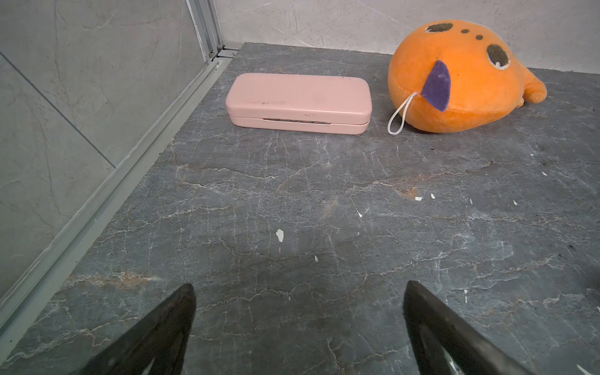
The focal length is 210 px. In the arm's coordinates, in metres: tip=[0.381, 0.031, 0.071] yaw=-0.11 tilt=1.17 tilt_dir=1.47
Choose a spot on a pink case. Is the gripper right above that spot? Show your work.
Pink case: pixel (280, 102)
Where the gripper would land: (299, 319)
Offset right in the picture ≈ -0.020 m
Offset up in the picture ≈ 0.180 m
Picture right, in the arm's axes = (cos(yaw), sin(yaw)) = (cos(-0.11), sin(-0.11)) = (0.994, -0.110)
Picture up, in the arm's axes = (-sin(yaw), cos(yaw)) = (0.110, 0.994)
Move = offset right × picture right + offset up × picture up = -0.020 × (0.994, -0.110) + 0.180 × (0.110, 0.994) = (0.000, 0.181) m
Goal = tip + move = (0.381, 0.031) + (0.000, 0.181) = (0.381, 0.212) m
Length of the move = √(0.000² + 0.181²) = 0.181 m
Lined up (within 0.02 m)? 0.181 ≥ 0.02, so no
